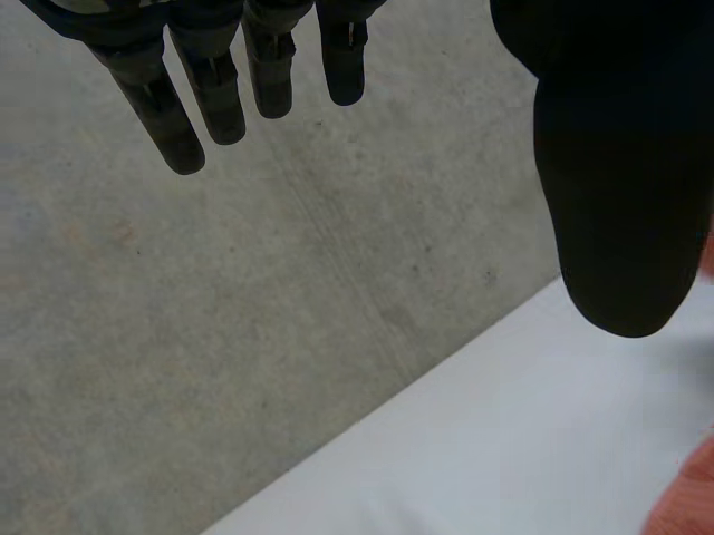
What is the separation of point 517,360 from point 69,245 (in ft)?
1.987

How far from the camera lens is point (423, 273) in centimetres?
71.4

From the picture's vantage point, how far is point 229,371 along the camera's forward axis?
620 mm

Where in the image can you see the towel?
(686, 496)

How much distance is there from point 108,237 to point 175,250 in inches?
3.41

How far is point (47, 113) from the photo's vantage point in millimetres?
578

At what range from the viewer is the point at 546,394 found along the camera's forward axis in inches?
17.90

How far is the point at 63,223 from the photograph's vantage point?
57.5cm

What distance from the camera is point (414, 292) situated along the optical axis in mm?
708

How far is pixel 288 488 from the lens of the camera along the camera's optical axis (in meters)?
0.579

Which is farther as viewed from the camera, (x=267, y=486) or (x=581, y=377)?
(x=267, y=486)

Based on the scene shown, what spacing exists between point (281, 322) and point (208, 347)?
0.108 metres

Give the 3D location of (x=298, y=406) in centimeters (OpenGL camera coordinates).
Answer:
(-8.8, -19.9, -64.4)

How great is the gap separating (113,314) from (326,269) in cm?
29.9

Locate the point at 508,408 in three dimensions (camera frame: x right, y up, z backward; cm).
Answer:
(16.1, -14.7, -46.7)

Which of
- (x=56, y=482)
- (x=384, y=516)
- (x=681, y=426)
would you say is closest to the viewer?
(x=681, y=426)

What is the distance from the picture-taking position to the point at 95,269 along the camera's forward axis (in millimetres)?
582

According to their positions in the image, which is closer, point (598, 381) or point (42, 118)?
point (598, 381)
